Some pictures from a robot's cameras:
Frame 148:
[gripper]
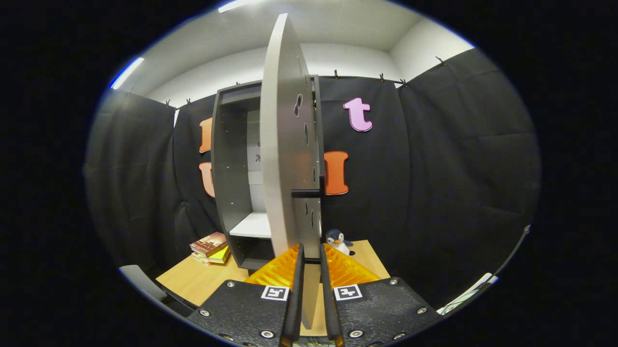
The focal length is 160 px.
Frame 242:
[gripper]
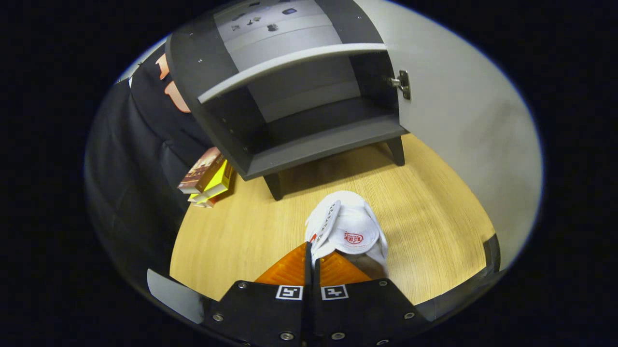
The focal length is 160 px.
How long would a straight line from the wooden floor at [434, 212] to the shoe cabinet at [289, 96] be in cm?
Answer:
53.5 centimetres
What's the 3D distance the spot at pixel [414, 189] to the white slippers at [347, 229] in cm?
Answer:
22.9 centimetres
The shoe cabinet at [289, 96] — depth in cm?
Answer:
44.4 centimetres
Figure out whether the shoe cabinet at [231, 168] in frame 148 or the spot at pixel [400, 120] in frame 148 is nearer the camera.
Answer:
the shoe cabinet at [231, 168] in frame 148
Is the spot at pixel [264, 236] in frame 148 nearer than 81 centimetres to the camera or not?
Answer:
yep
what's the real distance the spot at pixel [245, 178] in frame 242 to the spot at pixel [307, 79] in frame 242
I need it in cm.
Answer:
39.6 centimetres
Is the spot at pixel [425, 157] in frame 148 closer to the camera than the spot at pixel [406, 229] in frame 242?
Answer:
nope
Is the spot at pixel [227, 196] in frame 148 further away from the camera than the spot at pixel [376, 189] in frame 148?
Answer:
nope
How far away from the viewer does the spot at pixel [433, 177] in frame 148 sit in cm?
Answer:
78.4 centimetres
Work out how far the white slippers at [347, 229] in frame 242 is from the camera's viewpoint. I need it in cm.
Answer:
14.0 centimetres
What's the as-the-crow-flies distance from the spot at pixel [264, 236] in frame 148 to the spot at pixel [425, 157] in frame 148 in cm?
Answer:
102.0 centimetres
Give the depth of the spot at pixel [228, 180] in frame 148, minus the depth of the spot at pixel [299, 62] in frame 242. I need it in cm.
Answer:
37.7 centimetres
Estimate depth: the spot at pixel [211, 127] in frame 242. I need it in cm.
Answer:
21.2 centimetres
